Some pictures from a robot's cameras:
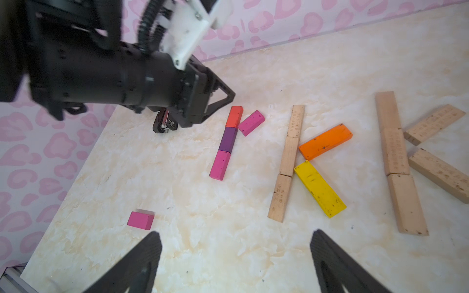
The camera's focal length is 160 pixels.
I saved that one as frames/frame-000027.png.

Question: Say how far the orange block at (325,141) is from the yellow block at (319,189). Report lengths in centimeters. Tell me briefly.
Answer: My estimate is 9 centimeters.

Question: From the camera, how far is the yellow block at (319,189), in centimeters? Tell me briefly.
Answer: Depth: 27 centimeters.

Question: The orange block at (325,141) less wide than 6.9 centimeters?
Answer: Yes

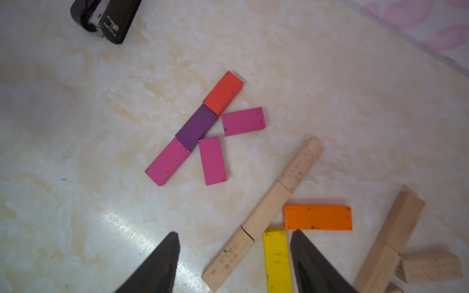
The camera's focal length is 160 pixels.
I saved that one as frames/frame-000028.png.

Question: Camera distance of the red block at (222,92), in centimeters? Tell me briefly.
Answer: Depth: 24 centimeters.

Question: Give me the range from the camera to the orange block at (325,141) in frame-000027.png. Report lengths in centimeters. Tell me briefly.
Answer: Roughly 30 centimeters.

